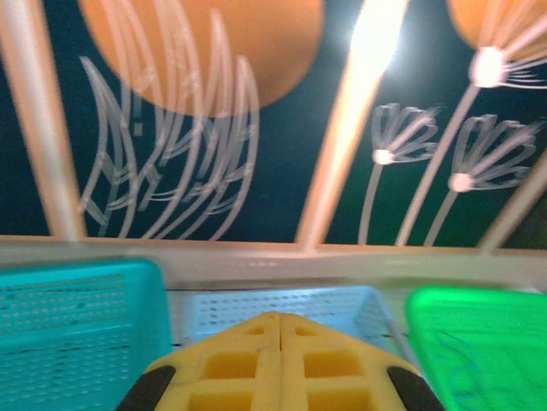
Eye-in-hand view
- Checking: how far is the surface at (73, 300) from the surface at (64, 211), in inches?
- 4.8 in
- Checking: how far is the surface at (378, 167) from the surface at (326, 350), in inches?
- 17.1 in
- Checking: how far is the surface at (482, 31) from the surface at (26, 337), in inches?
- 27.0 in
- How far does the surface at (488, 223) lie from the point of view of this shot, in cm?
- 58.2 cm
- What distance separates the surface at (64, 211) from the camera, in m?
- 0.442 m
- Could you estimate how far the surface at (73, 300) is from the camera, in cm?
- 45.4 cm
